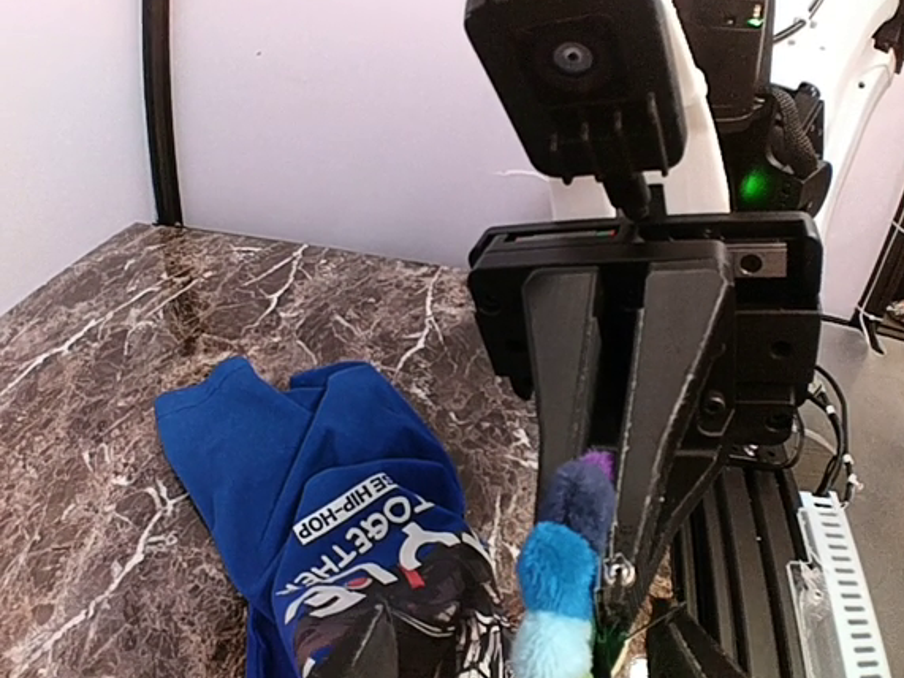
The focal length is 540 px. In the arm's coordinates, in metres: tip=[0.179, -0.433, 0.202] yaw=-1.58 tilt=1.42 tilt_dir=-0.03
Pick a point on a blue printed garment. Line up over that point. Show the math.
Blue printed garment: pixel (328, 496)
Spot straight below the gripper: (511, 639)
Gap right in the image ≈ -0.079 m
Gap up in the image ≈ 0.134 m
Image right, in the arm's axes = (cos(yaw), sin(yaw)) = (cos(-1.58), sin(-1.58)) = (-0.009, -1.000)
Image up, in the arm's axes = (-sin(yaw), cos(yaw)) = (1.000, -0.009)
Move = gap right × image right + gap up × image up = -0.079 × (-0.009, -1.000) + 0.134 × (1.000, -0.009) = (0.135, 0.078) m
Goal = tip + move = (0.179, -0.433) + (0.135, 0.078) = (0.314, -0.355) m
Length of the move = √(0.135² + 0.078²) = 0.156 m
Already lined up (within 0.02 m)? 0.156 ≥ 0.02, so no
